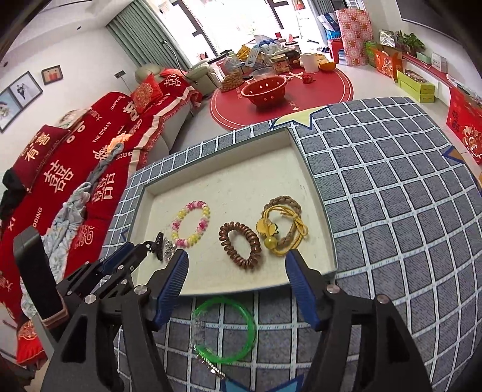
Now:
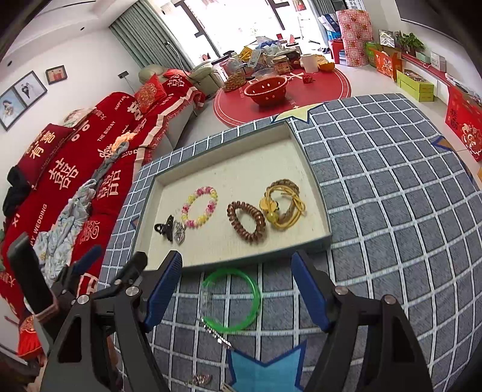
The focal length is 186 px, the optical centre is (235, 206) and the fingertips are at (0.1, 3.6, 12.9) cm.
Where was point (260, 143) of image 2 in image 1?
[258, 151]
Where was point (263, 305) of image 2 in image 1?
[258, 337]
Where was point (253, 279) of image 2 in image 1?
[248, 310]
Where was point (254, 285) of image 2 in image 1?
[249, 317]
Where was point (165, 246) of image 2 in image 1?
[155, 266]
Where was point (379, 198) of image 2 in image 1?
[390, 220]
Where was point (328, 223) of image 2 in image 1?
[333, 249]
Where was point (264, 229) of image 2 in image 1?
[259, 256]
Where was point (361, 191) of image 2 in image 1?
[370, 211]
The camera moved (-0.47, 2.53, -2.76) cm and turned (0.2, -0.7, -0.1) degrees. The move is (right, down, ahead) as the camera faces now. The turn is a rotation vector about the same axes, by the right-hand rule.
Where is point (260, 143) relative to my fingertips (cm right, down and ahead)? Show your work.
In image 1: (258, 151)
Lens distortion: small
Without the rotation = (258, 151) rotated by (-0.2, 0.7, 0.1) degrees = (260, 152)
Disparity in y = 152 - 143 = 9 px, too small to triangulate
Depth by eye: about 30.9 cm
Right of the camera: about 4.3 cm
Down from the camera: about -11.0 cm
Offset = (right, down, depth) - fingertips = (4.3, -11.0, 30.9) - (0.1, 3.6, 12.9) = (4.2, -14.6, 18.0) cm
Is that point where the fingertips would close? no
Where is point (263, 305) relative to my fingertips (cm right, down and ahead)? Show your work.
In image 1: (258, 337)
Lens distortion: too large to triangulate
Depth by eye: about 17.7 cm
Right of the camera: about 2.9 cm
Down from the camera: about 10.6 cm
Offset = (right, down, depth) - fingertips = (2.9, 10.6, 17.7) - (0.1, 3.6, 12.9) = (2.8, 7.0, 4.8) cm
Is that point where the fingertips would close? no
